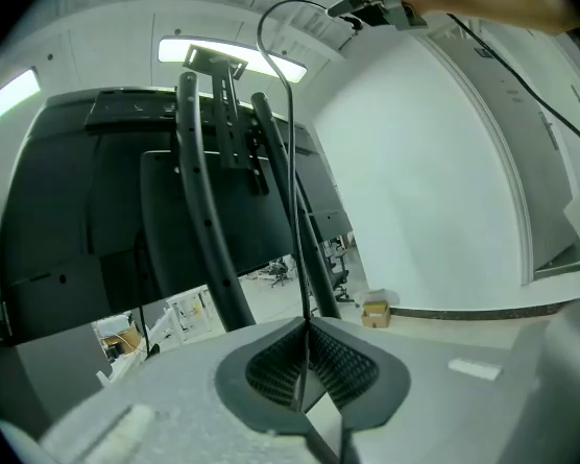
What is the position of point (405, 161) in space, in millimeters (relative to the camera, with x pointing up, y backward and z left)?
(573, -1000, -886)

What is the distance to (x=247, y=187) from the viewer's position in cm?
39.1

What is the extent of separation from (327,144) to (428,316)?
2.012m

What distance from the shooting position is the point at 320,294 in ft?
1.110

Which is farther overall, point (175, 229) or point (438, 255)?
point (438, 255)

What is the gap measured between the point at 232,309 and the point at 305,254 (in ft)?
0.644

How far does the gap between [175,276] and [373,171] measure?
151.1cm

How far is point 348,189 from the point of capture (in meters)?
1.516

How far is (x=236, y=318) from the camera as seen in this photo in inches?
8.08

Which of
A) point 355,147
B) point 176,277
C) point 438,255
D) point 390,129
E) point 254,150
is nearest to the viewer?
point 176,277

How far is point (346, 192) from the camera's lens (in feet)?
5.078

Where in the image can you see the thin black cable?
(292,172)

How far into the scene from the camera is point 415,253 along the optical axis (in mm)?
1059

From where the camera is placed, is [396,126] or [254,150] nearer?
[254,150]

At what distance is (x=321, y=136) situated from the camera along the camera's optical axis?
1.651m

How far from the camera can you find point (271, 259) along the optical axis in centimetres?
36.6

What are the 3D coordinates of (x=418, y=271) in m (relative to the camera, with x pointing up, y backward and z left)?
(-0.322, -1.046, -1.072)

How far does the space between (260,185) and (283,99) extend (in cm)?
206.6
